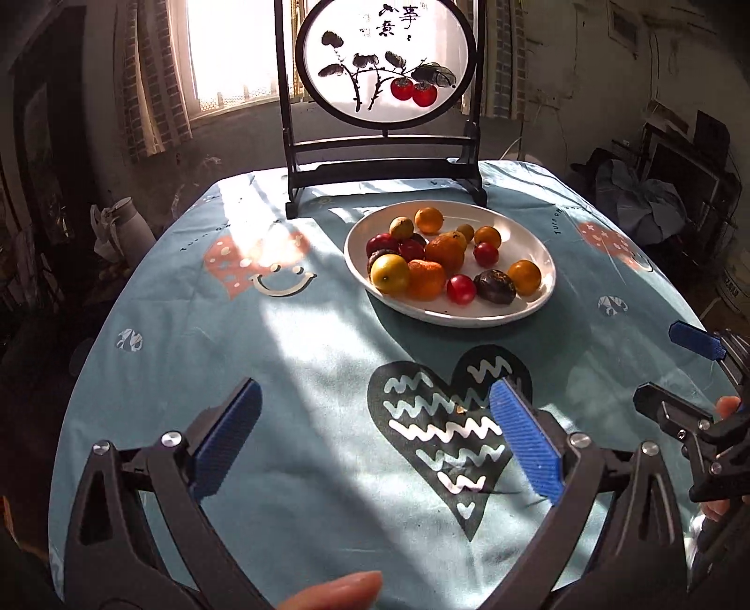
- Looking at the red cherry tomato at pixel (462, 291), how wide is it? Report lengths in millimeters. Reply in plain English.
- My estimate is 31 millimeters.
- closer to camera: the red cherry tomato at pixel (462, 291) or the small red fruit at pixel (381, 242)? Reply in plain English.
- The red cherry tomato, it seems.
- distance camera the white plate
Report lengths in millimeters. Reply in plain English.
- The depth is 371 millimeters.
